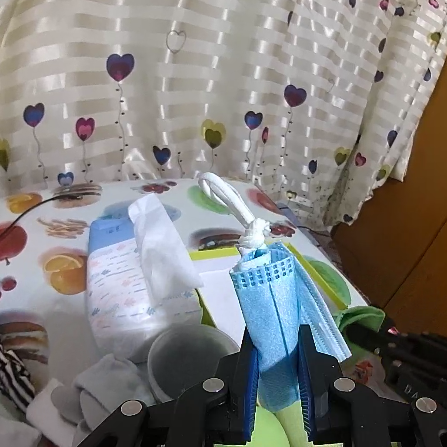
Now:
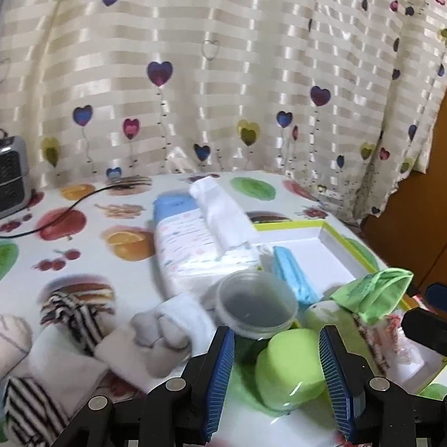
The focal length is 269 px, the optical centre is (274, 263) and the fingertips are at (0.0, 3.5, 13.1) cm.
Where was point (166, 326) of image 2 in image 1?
[86, 405]
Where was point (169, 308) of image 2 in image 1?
[89, 380]
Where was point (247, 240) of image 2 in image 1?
[184, 287]
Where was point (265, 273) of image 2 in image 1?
[207, 327]
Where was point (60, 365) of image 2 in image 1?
out of view
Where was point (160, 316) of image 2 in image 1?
[81, 389]
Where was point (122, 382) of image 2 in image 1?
out of view
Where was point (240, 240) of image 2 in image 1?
[175, 288]
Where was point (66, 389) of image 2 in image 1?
out of view
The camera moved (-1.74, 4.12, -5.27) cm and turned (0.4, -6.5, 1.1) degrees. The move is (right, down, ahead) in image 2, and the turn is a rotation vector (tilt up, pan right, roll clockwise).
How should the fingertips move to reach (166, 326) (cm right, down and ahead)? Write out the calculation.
Same point in image 1: (86, 405)
Lens distortion: too large to triangulate
Estimated depth: about 17.4 cm
Right of the camera: about -7.6 cm
Down from the camera: about 4.4 cm
From the fingertips = (right, down, depth) - fingertips = (-7.6, 4.4, 17.4) - (0.0, 3.5, 13.1) = (-7.6, 0.9, 4.3) cm
Is that point where the fingertips would close? no
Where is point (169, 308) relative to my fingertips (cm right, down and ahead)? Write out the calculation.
Same point in image 1: (89, 380)
Lens distortion: too large to triangulate
Estimated depth: about 19.0 cm
Right of the camera: about -8.0 cm
Down from the camera: about 3.4 cm
From the fingertips = (right, down, depth) - fingertips = (-8.0, 3.4, 19.0) - (0.0, 3.5, 13.1) = (-8.0, -0.1, 5.9) cm
Is that point where the fingertips would close? no
